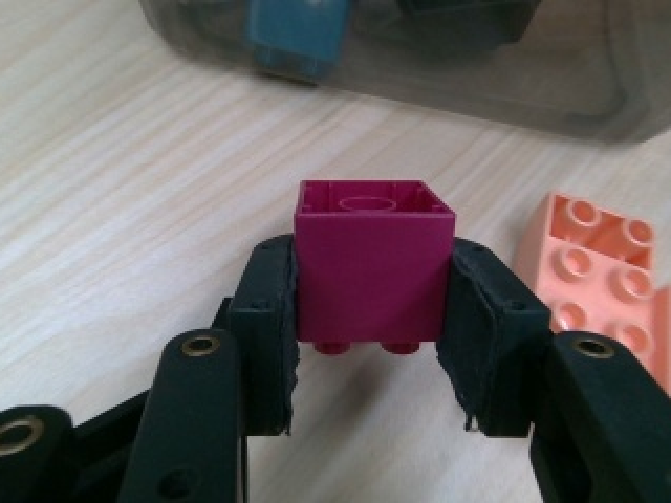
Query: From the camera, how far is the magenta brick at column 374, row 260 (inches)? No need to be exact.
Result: I'd say 4 inches.
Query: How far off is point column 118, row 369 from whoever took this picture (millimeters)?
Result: 118 millimeters or so.
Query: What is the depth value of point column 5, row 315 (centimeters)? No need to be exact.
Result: 12 centimeters or so.
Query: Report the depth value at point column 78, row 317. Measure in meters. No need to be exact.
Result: Depth: 0.12 meters.
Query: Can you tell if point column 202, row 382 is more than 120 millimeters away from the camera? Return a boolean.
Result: False
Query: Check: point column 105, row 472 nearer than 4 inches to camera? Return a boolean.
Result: True
